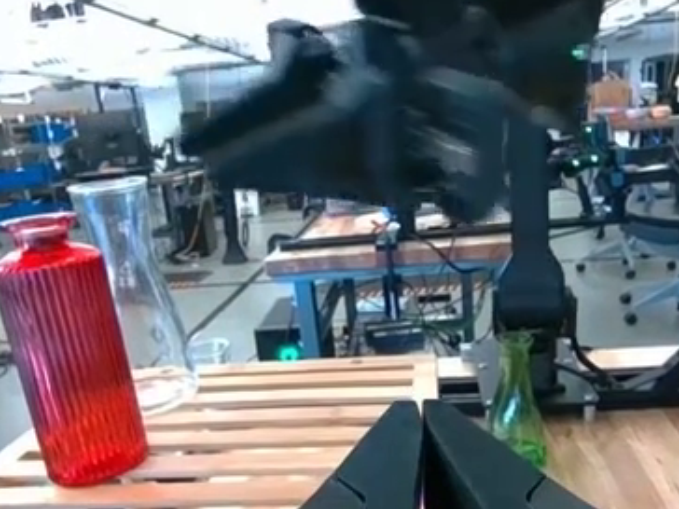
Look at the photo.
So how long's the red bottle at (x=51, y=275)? The longest side of the red bottle at (x=51, y=275) is approximately 5.3 inches.
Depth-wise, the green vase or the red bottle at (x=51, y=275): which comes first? In the depth comparison of the green vase and the red bottle at (x=51, y=275), the closer one is the red bottle.
